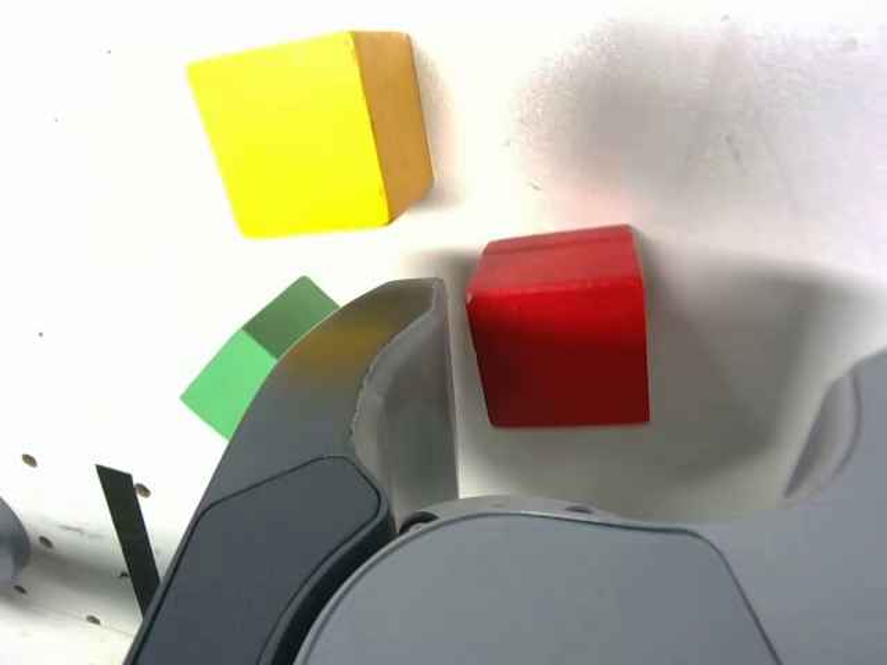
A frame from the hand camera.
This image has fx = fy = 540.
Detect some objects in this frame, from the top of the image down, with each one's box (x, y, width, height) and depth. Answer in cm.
1. yellow cube: [188, 32, 244, 205]; 11.6 cm
2. red cube: [466, 226, 184, 201]; 12.5 cm
3. green cube: [182, 277, 155, 164]; 16.0 cm
4. black strip: [96, 466, 63, 151]; 26.4 cm

